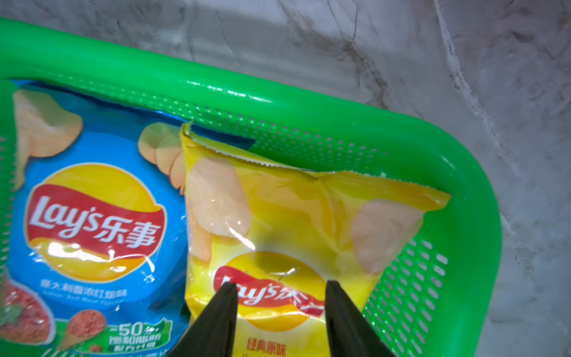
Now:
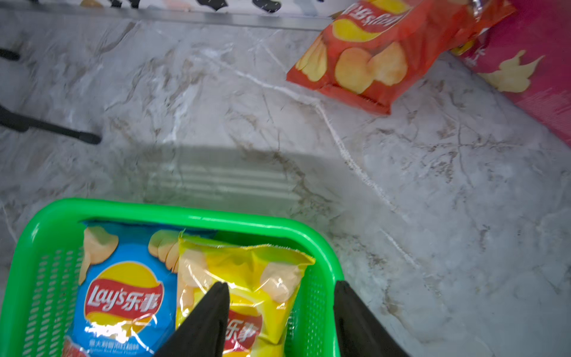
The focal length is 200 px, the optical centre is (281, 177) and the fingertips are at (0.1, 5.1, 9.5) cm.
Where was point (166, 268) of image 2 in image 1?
[172, 186]
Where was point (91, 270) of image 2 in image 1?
[33, 168]
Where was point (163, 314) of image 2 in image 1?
[165, 257]
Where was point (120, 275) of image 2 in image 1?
[88, 185]
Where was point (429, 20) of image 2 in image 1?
out of view
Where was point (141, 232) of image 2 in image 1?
[124, 119]
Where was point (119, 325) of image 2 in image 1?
[90, 262]
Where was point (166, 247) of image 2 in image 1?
[170, 151]
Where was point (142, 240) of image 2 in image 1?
[126, 131]
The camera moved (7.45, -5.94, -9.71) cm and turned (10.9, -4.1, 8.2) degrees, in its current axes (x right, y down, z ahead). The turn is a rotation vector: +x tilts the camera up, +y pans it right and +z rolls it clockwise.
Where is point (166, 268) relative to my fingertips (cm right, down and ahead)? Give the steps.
Same point in image 1: (172, 186)
Lens distortion: small, but non-square pixels can throw off triangulation
Depth by eye ≈ 24.1 cm
Right of the camera ≈ -13.8 cm
Down from the camera ≈ 10.3 cm
Offset = (right, down, depth) − fingertips = (-13.8, 10.3, 24.1) − (0.1, 5.1, 9.5) = (-13.9, 5.2, 14.6) cm
If I closed now, would that point be between the fingertips? no
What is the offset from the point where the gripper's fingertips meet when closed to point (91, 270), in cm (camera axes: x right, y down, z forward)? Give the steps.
Same point in image 1: (33, 168)
Lens distortion: small, but non-square pixels can throw off triangulation
Depth by eye ≈ 23.2 cm
Right of the camera ≈ -22.1 cm
Down from the camera ≈ 10.1 cm
Offset = (right, down, depth) − fingertips = (-22.1, 10.1, 23.2) − (0.1, 5.1, 9.5) = (-22.2, 5.0, 13.7) cm
If I closed now, would that point be between the fingertips? no
